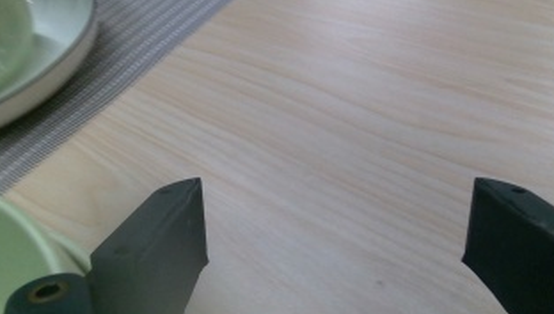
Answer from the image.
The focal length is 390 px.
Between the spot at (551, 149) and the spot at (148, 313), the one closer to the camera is the spot at (148, 313).
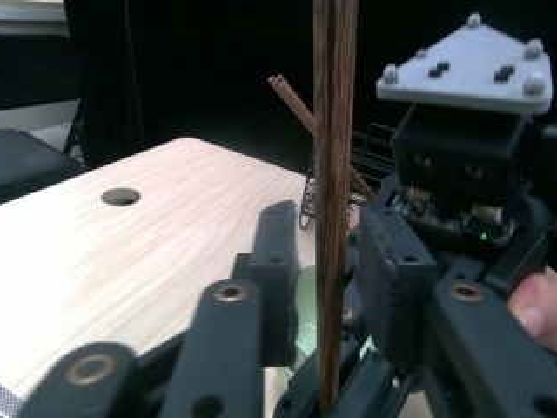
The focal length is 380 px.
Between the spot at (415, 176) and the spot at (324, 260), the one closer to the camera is the spot at (324, 260).
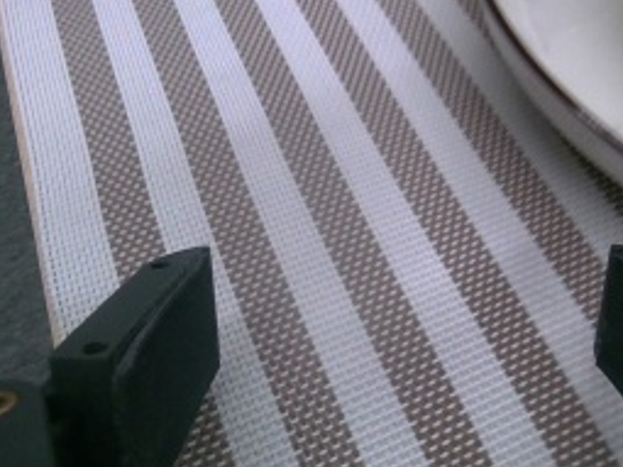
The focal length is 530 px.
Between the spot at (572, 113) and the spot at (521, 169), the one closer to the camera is the spot at (572, 113).
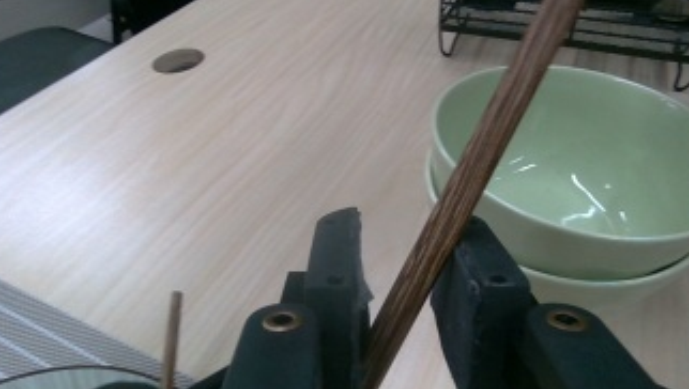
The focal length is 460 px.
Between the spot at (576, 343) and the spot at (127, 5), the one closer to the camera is the spot at (576, 343).
